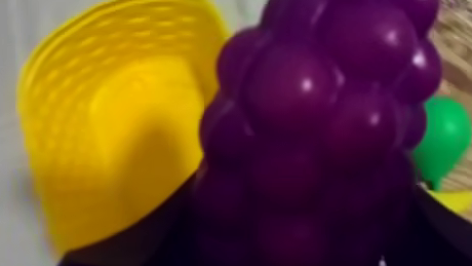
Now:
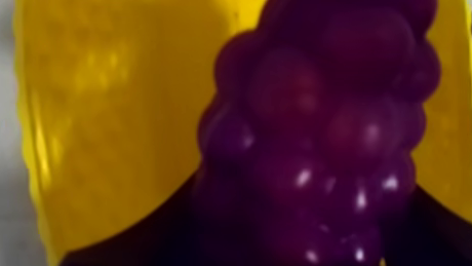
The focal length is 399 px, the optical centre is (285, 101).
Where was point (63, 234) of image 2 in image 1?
[58, 232]
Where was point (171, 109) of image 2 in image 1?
[121, 174]
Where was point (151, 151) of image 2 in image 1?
[113, 202]
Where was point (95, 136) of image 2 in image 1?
[74, 189]
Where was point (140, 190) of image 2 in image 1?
[108, 223]
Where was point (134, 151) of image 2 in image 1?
[102, 201]
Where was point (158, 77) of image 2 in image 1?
[110, 156]
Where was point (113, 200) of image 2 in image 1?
[90, 226]
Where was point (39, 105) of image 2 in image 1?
[38, 166]
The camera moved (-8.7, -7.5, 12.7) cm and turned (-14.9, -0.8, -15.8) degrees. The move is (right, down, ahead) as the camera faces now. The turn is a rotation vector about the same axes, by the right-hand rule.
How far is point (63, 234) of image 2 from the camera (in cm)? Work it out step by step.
Match in image 1: (58, 232)
Lens distortion: too large to triangulate
Depth ≈ 14.4 cm
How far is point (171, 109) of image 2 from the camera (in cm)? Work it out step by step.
Match in image 1: (121, 174)
Lens distortion: too large to triangulate
Depth ≈ 24.9 cm
